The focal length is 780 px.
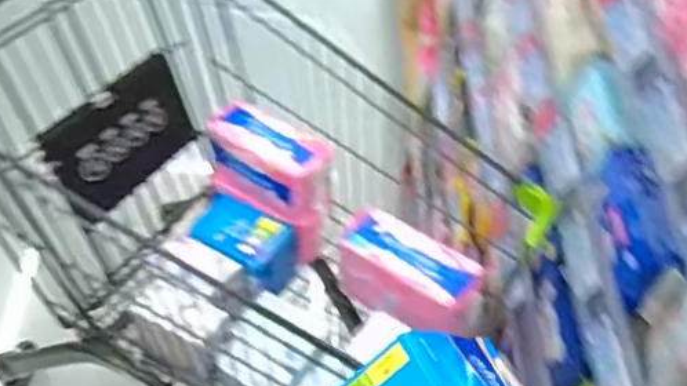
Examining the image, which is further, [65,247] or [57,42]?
[57,42]

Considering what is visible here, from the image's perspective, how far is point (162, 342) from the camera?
994mm

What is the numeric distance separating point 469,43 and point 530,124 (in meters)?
0.412

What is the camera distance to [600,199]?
81.8 centimetres

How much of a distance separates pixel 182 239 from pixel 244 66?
274mm

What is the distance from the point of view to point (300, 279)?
1147 mm

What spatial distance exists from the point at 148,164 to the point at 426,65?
3.011 feet

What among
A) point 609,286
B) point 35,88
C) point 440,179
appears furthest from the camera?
point 440,179

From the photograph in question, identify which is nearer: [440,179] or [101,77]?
[101,77]

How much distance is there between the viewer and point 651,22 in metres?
0.725

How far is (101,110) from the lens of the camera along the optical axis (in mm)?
1048

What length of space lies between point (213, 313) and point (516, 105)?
520 millimetres

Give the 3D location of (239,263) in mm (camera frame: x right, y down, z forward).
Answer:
(-139, 95, 1035)

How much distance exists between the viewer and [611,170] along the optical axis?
2.642 ft

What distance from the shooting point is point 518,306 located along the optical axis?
102.7 centimetres

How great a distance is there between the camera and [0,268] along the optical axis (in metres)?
1.766

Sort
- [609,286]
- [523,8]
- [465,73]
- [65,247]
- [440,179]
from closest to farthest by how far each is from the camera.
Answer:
[609,286] < [65,247] < [523,8] < [440,179] < [465,73]

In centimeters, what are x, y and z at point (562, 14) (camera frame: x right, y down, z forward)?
(27.0, -22.1, 97.4)

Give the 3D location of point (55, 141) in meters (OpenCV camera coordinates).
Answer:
(-0.376, -0.068, 1.004)

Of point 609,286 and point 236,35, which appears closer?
point 609,286

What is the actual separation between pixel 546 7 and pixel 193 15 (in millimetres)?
518

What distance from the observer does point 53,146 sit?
3.296 ft

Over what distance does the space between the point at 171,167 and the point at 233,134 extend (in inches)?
4.69
